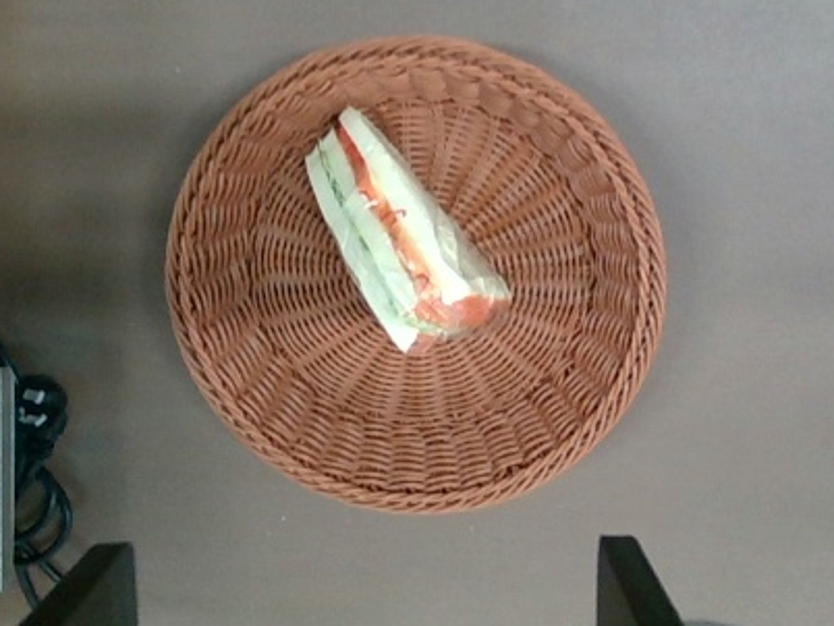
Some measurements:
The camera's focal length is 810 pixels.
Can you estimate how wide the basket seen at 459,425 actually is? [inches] 11.5 inches
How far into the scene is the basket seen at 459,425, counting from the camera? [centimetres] 54.1 centimetres
